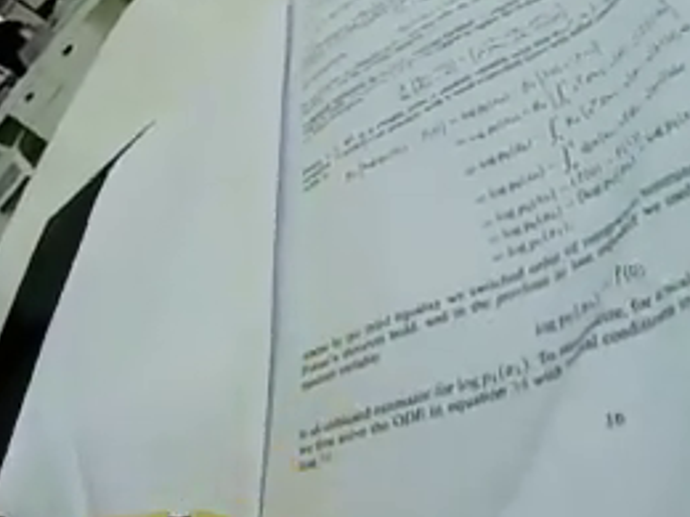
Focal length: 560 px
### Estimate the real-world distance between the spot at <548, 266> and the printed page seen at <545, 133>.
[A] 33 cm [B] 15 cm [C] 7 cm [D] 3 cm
D

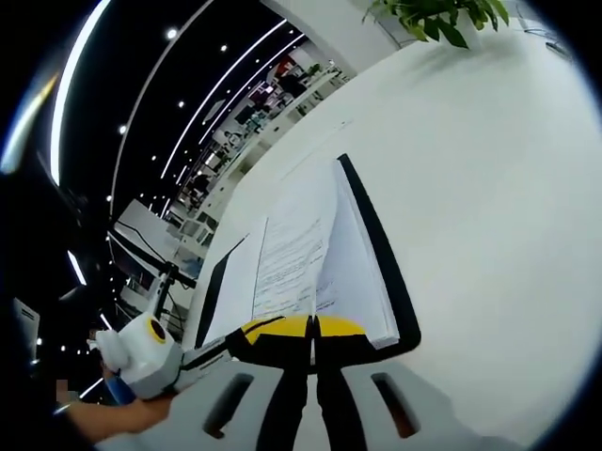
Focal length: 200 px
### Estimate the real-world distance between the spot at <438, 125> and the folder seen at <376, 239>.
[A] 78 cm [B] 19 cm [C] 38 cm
B

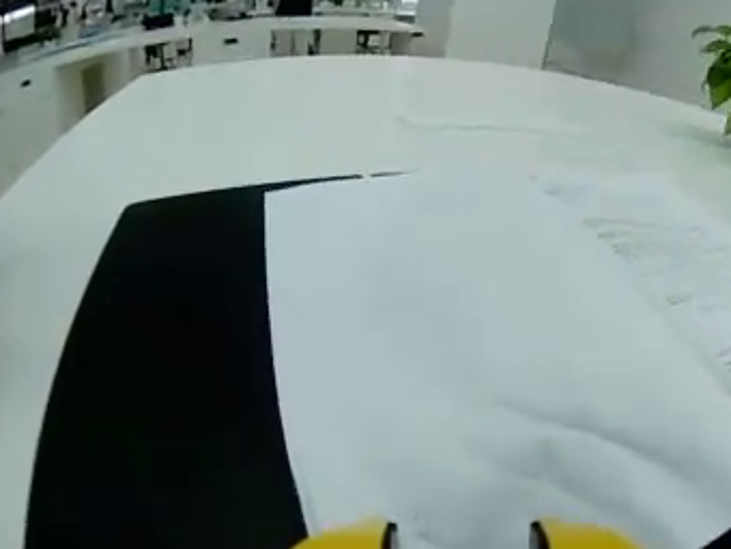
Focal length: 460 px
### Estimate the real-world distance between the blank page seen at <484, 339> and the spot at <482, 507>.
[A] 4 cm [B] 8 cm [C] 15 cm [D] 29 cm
B

